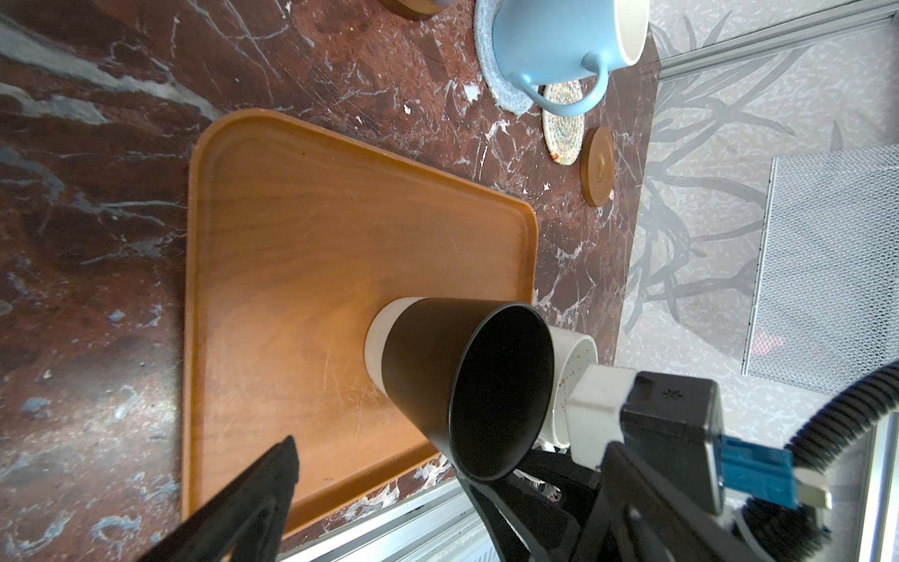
1. How far should I advance the hand so its fingertips are level with the black cup at (427, 370)? Tell me briefly.
65 millimeters in the pointing direction.
2. Relative to my fingertips, how far to the side is the black cup at (427, 370)? Answer in a sentence.
My estimate is 9 millimeters left.
